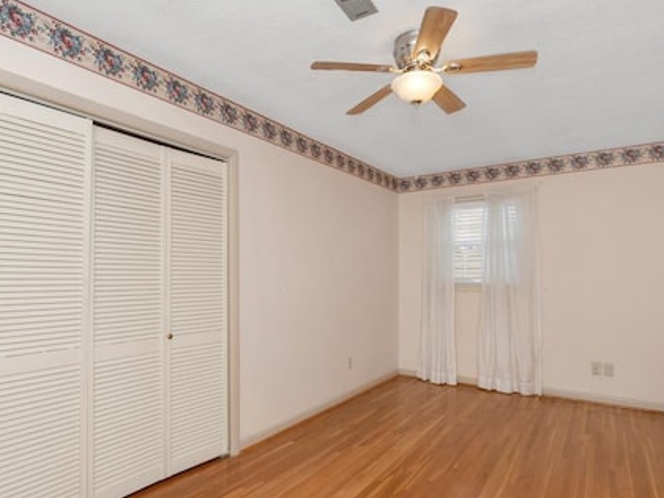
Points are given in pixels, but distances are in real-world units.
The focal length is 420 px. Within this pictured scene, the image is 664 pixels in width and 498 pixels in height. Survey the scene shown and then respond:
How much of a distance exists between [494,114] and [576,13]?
136 cm

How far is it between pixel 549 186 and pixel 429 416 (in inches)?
114

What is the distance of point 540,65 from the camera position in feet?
9.30

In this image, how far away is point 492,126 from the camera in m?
3.94

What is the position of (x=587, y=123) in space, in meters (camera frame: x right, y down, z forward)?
(2.15, -1.05, 3.98)

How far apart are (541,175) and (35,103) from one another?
4908 mm

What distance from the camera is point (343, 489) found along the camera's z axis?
2.58 m

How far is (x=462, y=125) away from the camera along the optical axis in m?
3.88

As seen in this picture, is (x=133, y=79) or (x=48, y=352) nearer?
(x=48, y=352)

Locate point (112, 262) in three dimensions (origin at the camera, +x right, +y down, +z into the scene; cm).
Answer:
(-128, 8, 230)

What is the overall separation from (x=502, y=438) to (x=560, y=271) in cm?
218

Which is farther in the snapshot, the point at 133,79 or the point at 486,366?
the point at 486,366

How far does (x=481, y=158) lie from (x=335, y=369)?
2.84 m

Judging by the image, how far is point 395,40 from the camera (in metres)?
2.42

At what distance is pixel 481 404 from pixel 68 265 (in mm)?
4129

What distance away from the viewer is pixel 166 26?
220 cm

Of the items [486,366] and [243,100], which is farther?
[486,366]

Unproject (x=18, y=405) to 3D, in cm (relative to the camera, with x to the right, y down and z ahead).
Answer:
(-152, 76, 182)

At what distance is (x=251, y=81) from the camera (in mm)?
2867

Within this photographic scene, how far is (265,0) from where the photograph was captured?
204 centimetres

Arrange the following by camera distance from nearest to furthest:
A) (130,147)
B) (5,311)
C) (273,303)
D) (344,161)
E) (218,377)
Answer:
(5,311) → (130,147) → (218,377) → (273,303) → (344,161)

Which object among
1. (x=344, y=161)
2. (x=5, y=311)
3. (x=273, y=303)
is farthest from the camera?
(x=344, y=161)

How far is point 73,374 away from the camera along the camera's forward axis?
6.74ft
